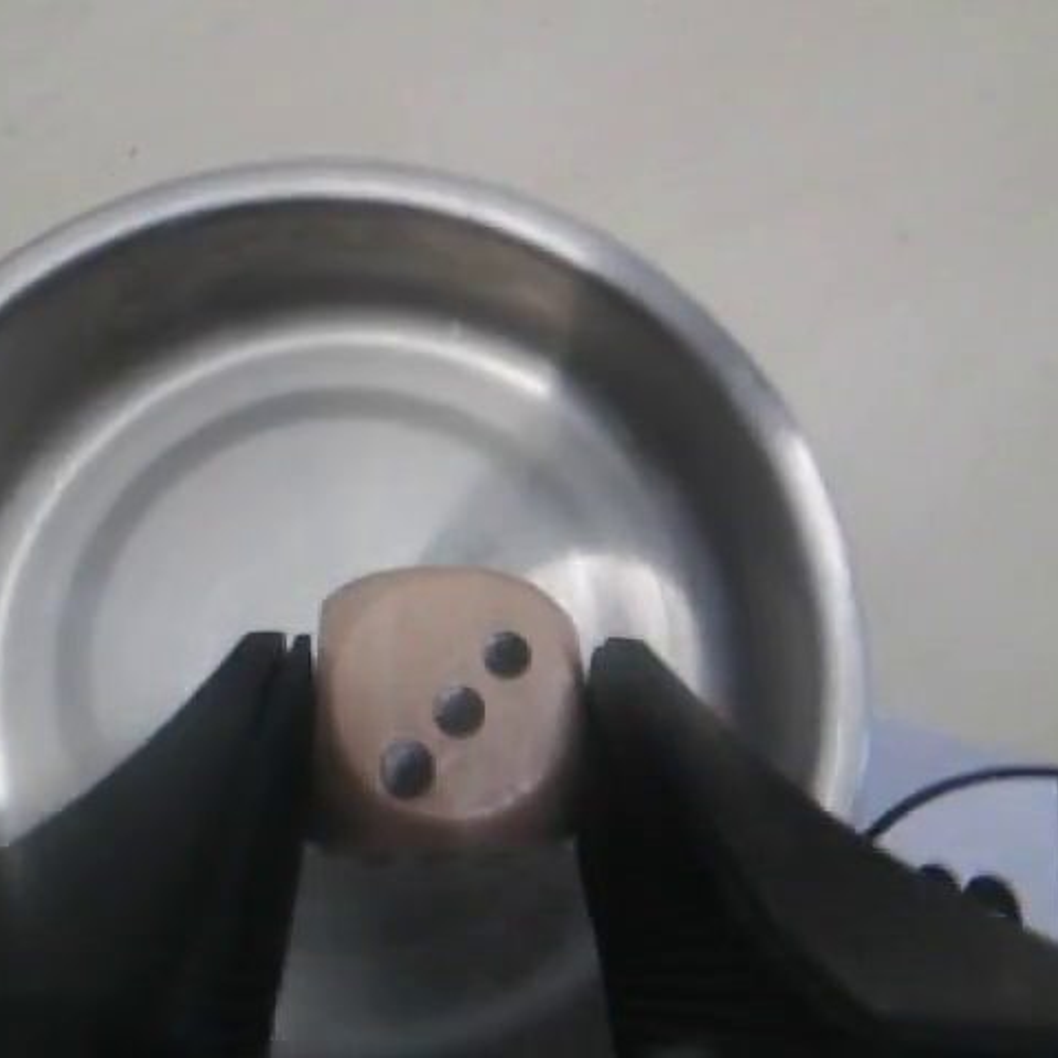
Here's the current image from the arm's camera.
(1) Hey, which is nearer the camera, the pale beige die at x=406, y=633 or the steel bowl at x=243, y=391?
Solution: the pale beige die
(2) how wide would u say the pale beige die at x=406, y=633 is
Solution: 26 millimetres
